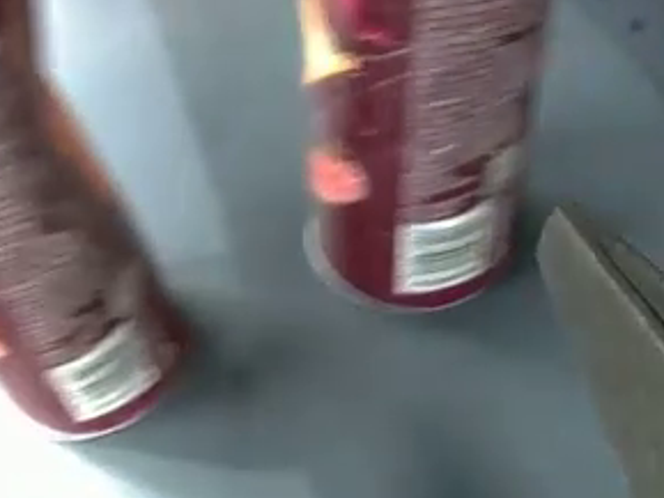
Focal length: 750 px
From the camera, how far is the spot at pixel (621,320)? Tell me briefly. Close to 10.9 cm.
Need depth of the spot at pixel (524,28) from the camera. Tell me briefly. 18.0 cm.
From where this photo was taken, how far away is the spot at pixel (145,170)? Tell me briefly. Approximately 29.6 cm.
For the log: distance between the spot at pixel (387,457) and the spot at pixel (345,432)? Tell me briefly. Looks like 1.4 cm.
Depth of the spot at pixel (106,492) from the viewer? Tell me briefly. Roughly 21.2 cm from the viewpoint.
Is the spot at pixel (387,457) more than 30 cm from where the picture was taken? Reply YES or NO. NO
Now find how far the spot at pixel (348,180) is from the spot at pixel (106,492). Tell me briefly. Just about 11.4 cm.
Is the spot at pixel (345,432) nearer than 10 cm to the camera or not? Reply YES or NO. NO
